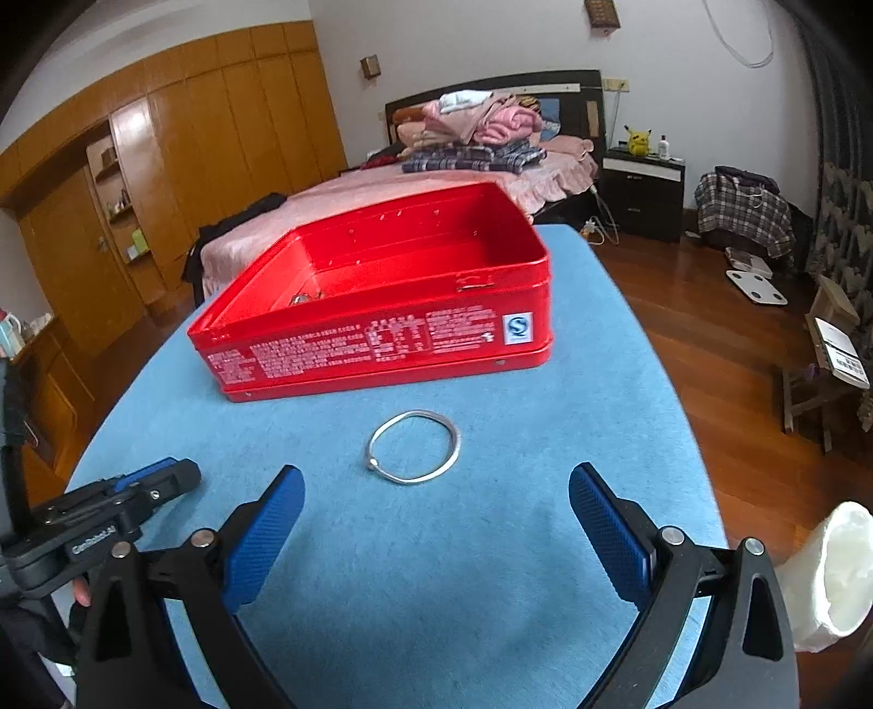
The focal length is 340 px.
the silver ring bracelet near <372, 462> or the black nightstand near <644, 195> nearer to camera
silver ring bracelet
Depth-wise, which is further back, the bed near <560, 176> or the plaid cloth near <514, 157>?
bed
